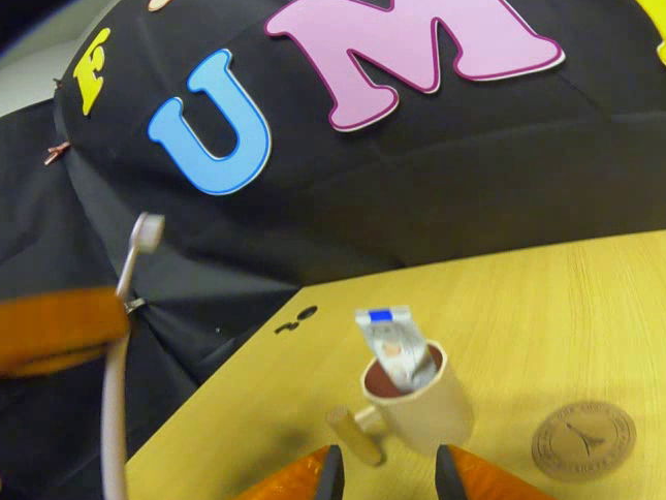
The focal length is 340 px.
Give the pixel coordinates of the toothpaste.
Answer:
(395, 343)

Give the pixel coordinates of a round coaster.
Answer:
[583, 440]

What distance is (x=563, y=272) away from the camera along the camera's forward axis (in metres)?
0.39

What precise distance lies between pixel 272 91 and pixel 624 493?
713mm

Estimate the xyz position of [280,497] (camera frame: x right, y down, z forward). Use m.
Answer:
(-0.023, 0.096, 0.085)

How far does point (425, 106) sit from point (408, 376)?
1.345 ft

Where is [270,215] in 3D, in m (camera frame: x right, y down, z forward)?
(-0.137, -0.088, 0.712)

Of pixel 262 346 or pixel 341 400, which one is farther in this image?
pixel 262 346

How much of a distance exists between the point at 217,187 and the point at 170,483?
677 mm

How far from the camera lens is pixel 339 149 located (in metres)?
0.54

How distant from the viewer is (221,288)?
3.113ft

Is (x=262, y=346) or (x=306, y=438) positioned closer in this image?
(x=306, y=438)

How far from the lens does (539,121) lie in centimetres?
36.2

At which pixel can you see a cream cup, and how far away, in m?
[426, 406], 0.203 m

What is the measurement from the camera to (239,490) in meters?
0.32

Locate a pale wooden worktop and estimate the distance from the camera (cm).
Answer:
[597,338], 24.8 cm

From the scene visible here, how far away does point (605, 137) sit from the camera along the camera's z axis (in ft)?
1.04

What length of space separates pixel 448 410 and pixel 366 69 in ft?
1.63

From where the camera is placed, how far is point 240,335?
1.03 meters

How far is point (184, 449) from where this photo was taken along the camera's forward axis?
45.2 centimetres

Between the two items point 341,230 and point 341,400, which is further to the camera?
point 341,230
